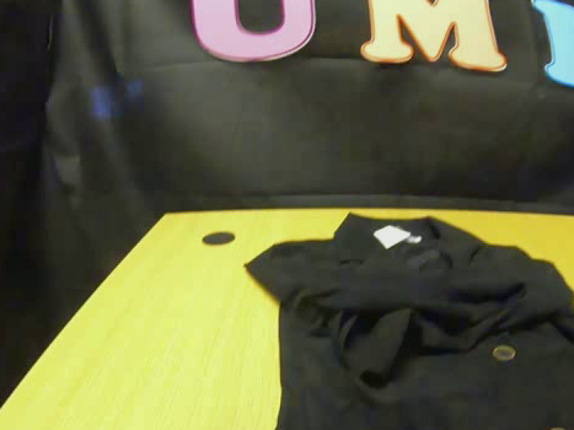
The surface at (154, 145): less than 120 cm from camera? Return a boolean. True
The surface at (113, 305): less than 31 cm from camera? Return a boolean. False
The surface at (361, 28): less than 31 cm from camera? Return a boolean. False
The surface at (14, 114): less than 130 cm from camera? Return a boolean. True
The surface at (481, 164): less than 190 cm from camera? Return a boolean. True
